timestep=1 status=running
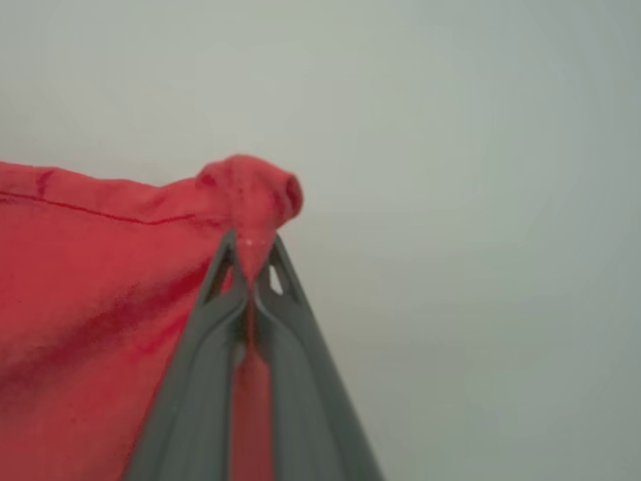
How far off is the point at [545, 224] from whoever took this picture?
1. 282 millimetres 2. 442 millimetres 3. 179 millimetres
1. 282 millimetres
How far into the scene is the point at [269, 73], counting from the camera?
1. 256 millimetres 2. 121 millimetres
1. 256 millimetres
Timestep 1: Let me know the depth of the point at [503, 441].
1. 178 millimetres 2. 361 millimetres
2. 361 millimetres
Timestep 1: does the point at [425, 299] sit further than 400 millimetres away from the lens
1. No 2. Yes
1. No
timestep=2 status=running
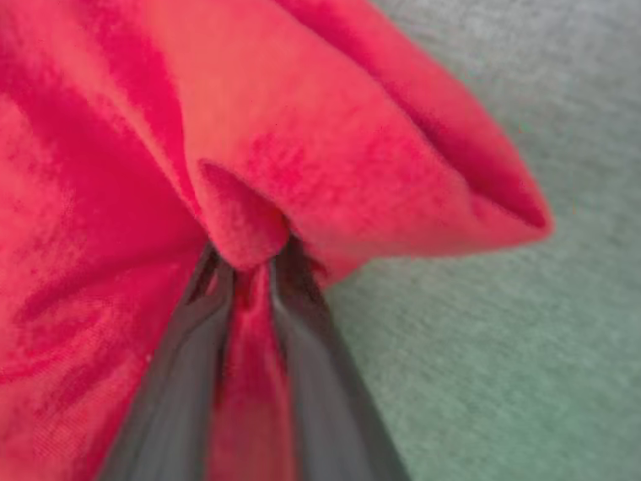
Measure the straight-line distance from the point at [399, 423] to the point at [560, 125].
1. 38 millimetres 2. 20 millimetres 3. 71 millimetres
3. 71 millimetres
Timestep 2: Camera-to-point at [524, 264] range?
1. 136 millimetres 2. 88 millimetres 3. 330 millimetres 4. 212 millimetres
2. 88 millimetres
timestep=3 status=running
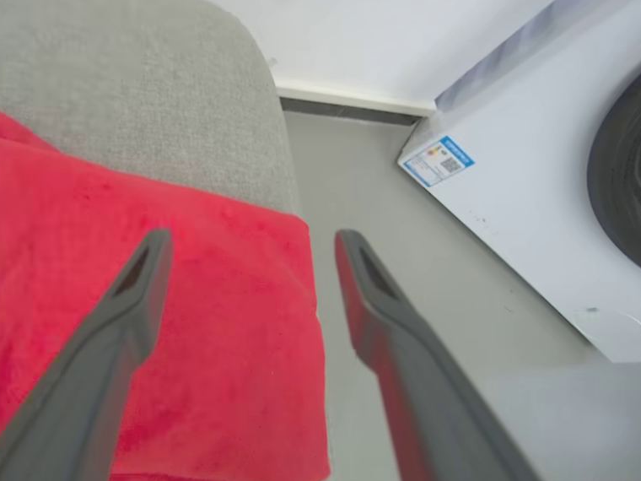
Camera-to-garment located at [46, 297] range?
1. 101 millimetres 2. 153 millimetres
2. 153 millimetres
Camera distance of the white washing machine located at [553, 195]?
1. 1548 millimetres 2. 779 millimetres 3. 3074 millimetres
2. 779 millimetres
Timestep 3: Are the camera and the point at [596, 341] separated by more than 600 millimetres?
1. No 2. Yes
2. Yes
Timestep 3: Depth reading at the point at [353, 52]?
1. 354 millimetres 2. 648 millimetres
2. 648 millimetres
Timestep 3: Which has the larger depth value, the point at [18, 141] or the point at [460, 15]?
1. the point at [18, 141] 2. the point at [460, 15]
2. the point at [460, 15]
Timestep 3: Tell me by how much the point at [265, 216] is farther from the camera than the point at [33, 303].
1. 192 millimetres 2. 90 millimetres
2. 90 millimetres
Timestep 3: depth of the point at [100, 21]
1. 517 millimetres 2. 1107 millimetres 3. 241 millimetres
3. 241 millimetres
